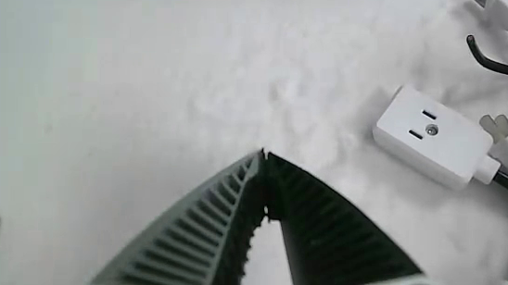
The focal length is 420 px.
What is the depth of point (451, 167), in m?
0.188
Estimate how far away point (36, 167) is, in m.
0.251
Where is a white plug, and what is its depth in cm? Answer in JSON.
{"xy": [418, 129], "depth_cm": 19.9}
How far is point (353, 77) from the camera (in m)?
0.242
